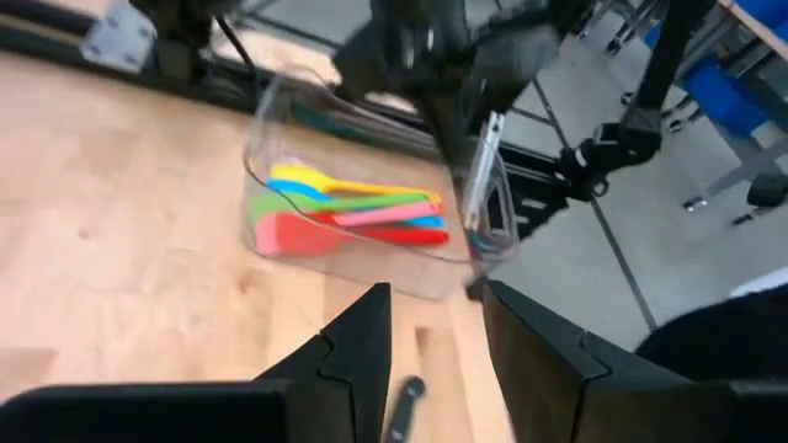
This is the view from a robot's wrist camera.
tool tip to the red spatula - 28.2 centimeters.
